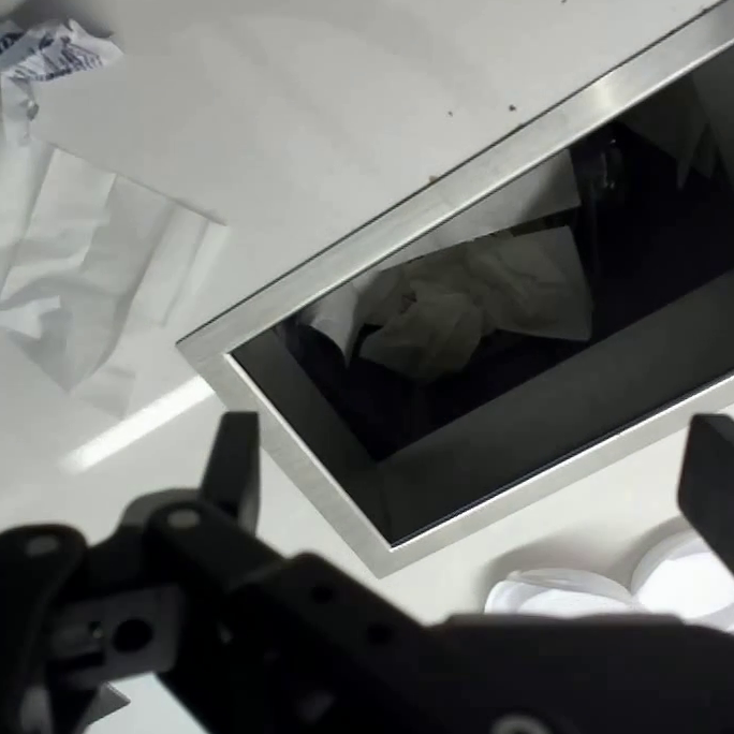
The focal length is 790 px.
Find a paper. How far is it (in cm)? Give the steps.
Location: (31, 235)
Edges: (2, 328), (84, 160)
Apparent size = √((84 - 2)² + (328 - 160)²) = 187 px
True size ≈ 8.2 cm
Depth = focal length · true size / apparent size = 790 · 8.2 / 187 = 34.6 cm
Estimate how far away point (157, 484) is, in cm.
41.6
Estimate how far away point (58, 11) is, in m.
0.294
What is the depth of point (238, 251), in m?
0.347
